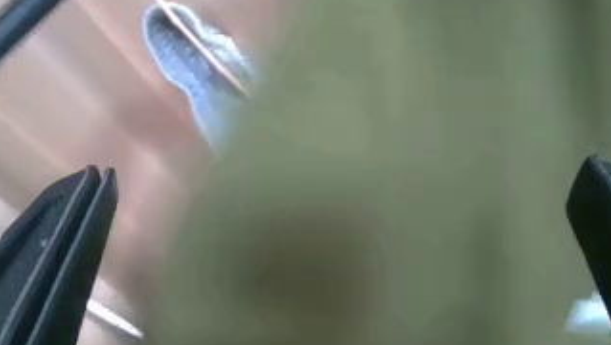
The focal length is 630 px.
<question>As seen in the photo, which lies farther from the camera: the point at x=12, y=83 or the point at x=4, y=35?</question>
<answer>the point at x=12, y=83</answer>
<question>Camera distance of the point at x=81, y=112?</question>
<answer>73.7 centimetres</answer>
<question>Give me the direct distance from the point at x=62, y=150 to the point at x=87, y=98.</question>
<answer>6.8 centimetres</answer>
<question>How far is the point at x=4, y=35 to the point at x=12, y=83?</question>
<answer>31.6 centimetres</answer>
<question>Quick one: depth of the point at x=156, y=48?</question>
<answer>77.4 centimetres</answer>
